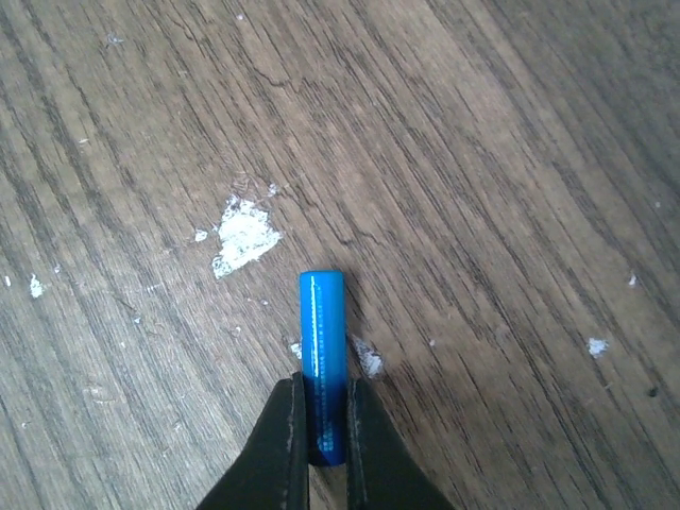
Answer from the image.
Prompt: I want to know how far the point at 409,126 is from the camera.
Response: Its depth is about 10.3 cm.

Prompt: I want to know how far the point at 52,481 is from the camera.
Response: Its depth is about 10.6 cm.

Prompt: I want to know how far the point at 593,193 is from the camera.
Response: Its depth is about 9.7 cm.

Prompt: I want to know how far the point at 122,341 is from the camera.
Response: Its depth is about 10.7 cm.

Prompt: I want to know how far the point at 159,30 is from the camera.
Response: Its depth is about 11.2 cm.

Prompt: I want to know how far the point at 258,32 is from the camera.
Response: Its depth is about 10.9 cm.

